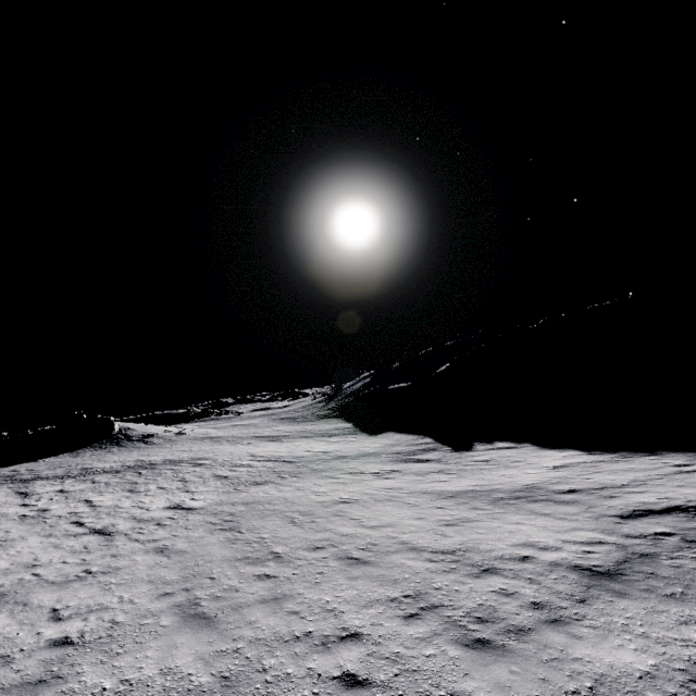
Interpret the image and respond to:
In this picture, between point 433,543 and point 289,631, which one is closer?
point 289,631

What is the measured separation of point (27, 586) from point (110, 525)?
4.59m

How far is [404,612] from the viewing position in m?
7.34

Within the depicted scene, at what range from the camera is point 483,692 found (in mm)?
5316

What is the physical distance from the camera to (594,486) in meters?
14.5

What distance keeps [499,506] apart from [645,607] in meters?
6.61

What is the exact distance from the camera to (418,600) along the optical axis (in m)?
7.74

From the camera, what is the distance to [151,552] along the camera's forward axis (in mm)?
10859

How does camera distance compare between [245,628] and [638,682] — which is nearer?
[638,682]

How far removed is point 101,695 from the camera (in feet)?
18.3

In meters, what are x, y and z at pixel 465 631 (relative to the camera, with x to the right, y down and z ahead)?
(2.26, 5.44, 6.68)

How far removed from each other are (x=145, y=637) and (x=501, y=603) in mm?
7378

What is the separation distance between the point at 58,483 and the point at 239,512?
623 inches

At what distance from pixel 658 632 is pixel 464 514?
6.77m

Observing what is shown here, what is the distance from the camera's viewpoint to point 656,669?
557cm

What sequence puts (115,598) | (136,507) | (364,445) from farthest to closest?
1. (364,445)
2. (136,507)
3. (115,598)

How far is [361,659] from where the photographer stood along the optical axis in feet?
20.0

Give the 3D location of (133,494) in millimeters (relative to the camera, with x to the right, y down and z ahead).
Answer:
(-11273, 7677, 18266)

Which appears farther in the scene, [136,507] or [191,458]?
[191,458]

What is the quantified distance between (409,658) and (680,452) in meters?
18.6

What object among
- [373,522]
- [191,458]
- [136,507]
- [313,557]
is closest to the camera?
[313,557]

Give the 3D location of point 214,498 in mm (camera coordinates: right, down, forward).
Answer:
(-6424, 7263, 16781)

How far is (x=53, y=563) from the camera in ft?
34.1
